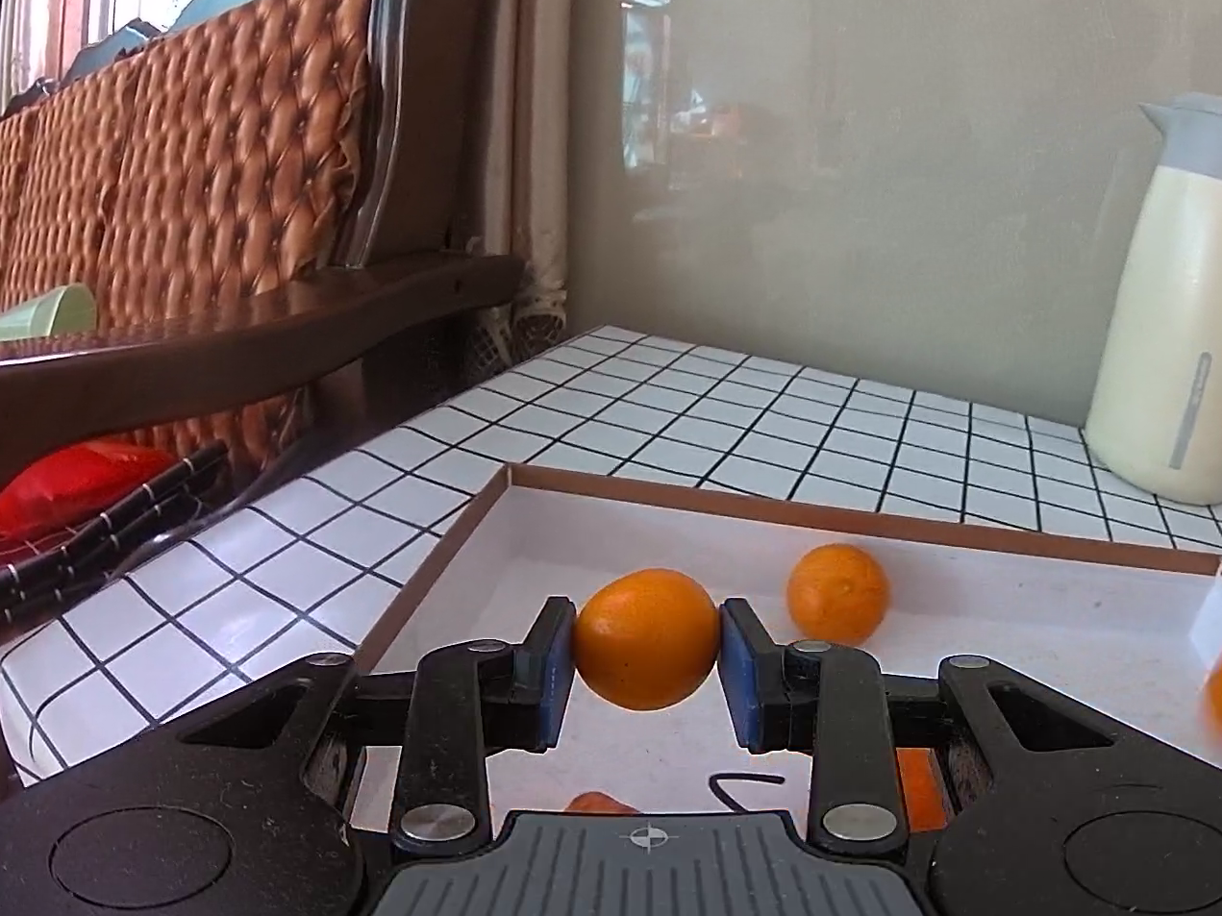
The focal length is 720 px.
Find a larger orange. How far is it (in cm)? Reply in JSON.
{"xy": [647, 634], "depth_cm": 13.3}
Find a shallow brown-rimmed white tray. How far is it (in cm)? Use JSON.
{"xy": [1128, 630], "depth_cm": 26.2}
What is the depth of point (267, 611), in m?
0.261
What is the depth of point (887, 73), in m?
0.506
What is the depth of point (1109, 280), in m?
0.480
